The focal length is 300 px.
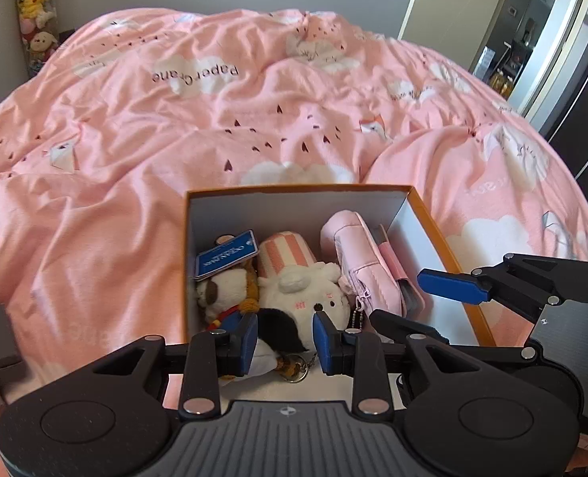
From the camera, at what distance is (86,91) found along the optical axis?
1.368ft

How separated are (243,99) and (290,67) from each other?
165mm

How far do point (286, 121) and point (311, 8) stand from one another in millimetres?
1682

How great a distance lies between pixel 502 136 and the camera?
0.475 m

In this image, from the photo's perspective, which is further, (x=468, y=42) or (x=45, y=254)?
(x=468, y=42)

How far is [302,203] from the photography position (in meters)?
0.266

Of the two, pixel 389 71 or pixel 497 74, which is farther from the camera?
pixel 497 74

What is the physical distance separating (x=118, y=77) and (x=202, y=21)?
0.469 m

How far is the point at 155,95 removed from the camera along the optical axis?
0.439 m

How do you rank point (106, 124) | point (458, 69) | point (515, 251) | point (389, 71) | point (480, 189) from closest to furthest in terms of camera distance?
point (515, 251) < point (480, 189) < point (106, 124) < point (389, 71) < point (458, 69)

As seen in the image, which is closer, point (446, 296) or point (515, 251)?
point (446, 296)

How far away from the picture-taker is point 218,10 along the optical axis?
4.711 feet

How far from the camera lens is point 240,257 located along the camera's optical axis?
248 millimetres

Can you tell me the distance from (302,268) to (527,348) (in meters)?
0.189

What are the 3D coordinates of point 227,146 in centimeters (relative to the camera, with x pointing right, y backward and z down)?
(-8.2, -35.3, -11.5)

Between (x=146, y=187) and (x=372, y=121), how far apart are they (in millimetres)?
415

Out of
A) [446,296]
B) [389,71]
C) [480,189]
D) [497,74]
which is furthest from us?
[497,74]

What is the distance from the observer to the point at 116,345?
225 mm

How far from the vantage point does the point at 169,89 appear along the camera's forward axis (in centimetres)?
45.8

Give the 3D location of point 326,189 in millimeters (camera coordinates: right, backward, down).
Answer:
(28, -260, -44)

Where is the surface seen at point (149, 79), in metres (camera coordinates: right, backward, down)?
(-0.263, -0.446, -0.296)

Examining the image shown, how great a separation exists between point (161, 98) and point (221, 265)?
0.372 meters

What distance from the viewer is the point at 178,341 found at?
0.250 m
